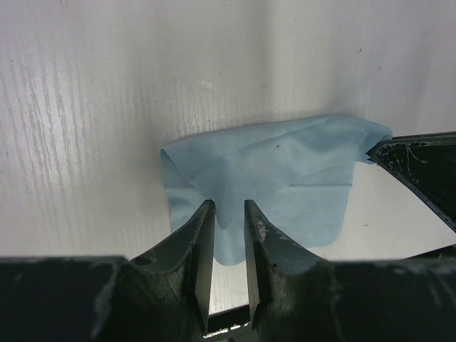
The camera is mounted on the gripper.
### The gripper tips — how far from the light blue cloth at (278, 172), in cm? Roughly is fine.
4

